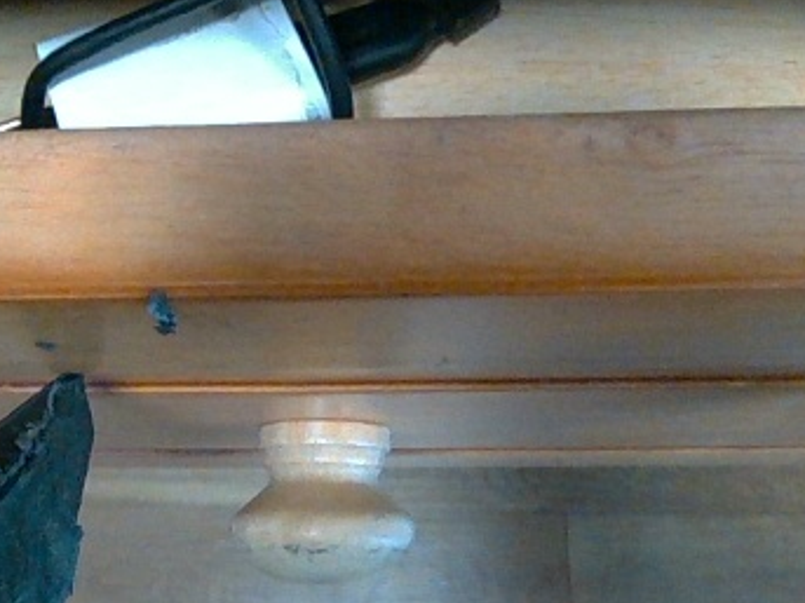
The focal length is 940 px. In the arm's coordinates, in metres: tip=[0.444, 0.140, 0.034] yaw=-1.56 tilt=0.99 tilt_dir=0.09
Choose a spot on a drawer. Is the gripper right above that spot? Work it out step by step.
Drawer: pixel (379, 195)
Spot straight below the gripper: (450, 394)
Gap right in the picture ≈ -0.005 m
Gap up in the picture ≈ 0.010 m
Picture right, in the arm's axes = (cos(yaw), sin(yaw)) = (cos(-1.56), sin(-1.56)) = (0.011, -1.000)
Picture up, in the arm's axes = (-sin(yaw), cos(yaw)) = (1.000, 0.011)
Move = gap right × picture right + gap up × picture up = -0.005 × (0.011, -1.000) + 0.010 × (1.000, 0.011) = (0.010, 0.005) m
Target = tip + move = (0.444, 0.140) + (0.010, 0.005) = (0.454, 0.145) m
Length of the move = √(0.010² + 0.005²) = 0.011 m
Lined up (within 0.02 m)? 0.011 < 0.02, so yes
